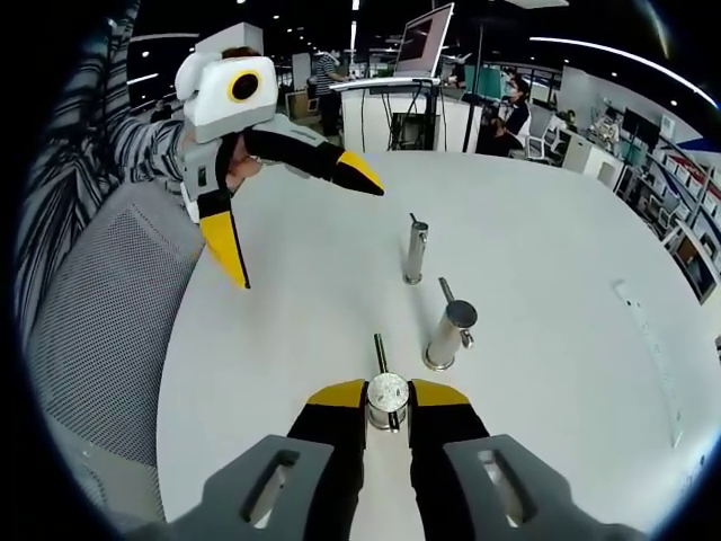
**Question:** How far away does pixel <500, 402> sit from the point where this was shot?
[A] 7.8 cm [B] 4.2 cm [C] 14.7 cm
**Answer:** C

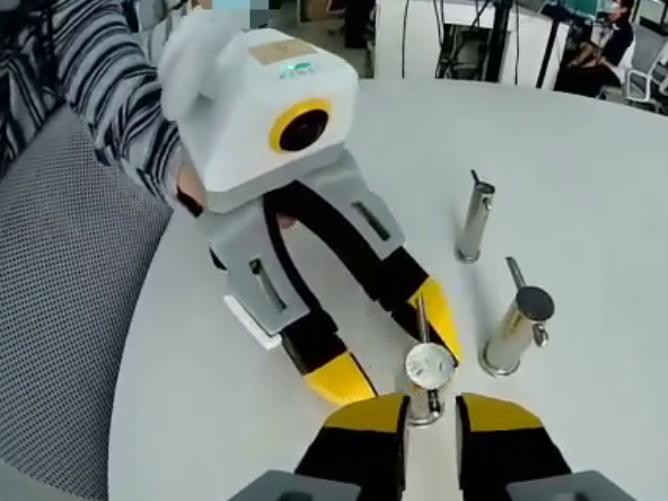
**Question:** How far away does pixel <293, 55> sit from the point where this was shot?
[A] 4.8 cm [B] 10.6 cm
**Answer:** B

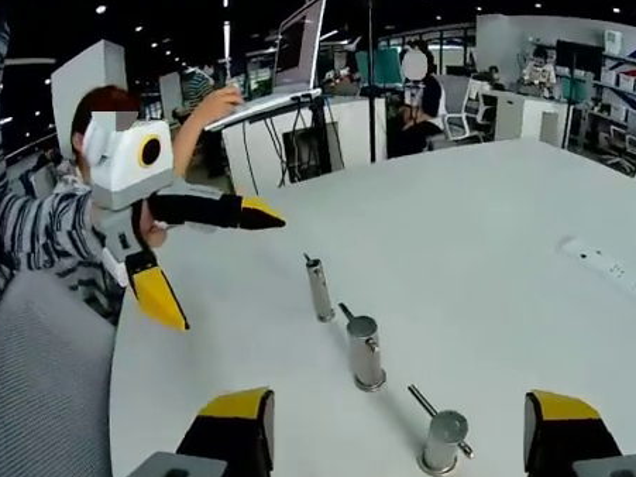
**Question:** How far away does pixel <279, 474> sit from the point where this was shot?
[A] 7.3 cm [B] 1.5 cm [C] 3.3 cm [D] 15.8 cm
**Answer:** D

